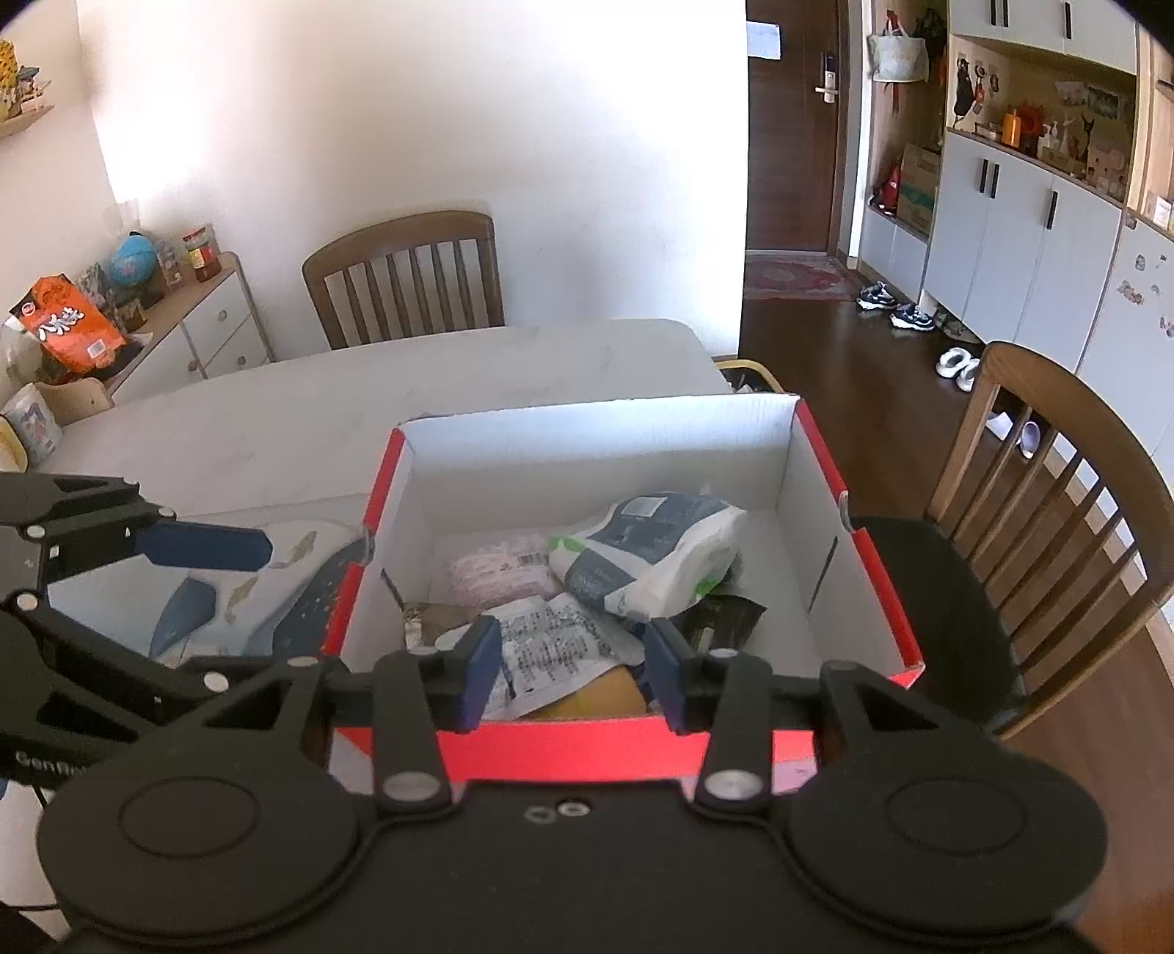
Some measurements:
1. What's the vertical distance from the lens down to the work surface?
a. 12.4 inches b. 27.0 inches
a
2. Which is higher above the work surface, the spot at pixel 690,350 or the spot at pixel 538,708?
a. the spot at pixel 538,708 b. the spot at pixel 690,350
a
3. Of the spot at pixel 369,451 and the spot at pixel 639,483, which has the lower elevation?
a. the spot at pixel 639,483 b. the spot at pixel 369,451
b
